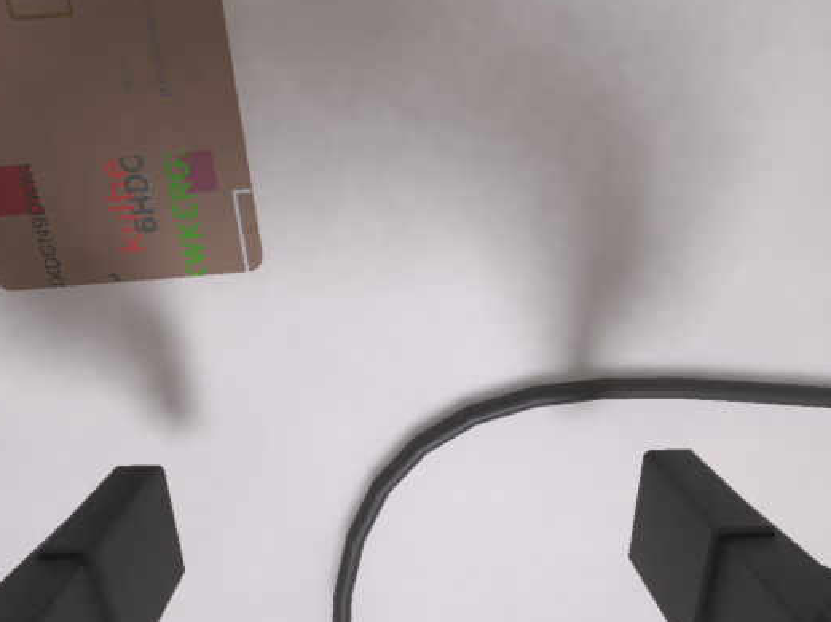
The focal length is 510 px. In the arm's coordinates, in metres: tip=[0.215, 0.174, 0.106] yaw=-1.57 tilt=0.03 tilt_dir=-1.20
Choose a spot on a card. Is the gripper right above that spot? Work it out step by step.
Card: pixel (88, 118)
Spot straight below the gripper: (399, 434)
Error right in the picture ≈ -0.055 m
Error up in the picture ≈ 0.069 m
Picture right, in the arm's axes = (cos(yaw), sin(yaw)) = (cos(-1.57), sin(-1.57)) = (0.001, -1.000)
Picture up, in the arm's axes = (-sin(yaw), cos(yaw)) = (1.000, 0.001)
Move = error right × picture right + error up × picture up = -0.055 × (0.001, -1.000) + 0.069 × (1.000, 0.001) = (0.069, 0.055) m
Goal = tip + move = (0.215, 0.174) + (0.069, 0.055) = (0.284, 0.229) m
Distance to move = √(0.069² + 0.055²) = 0.088 m
Lined up (within 0.02 m)? 0.088 ≥ 0.02, so no
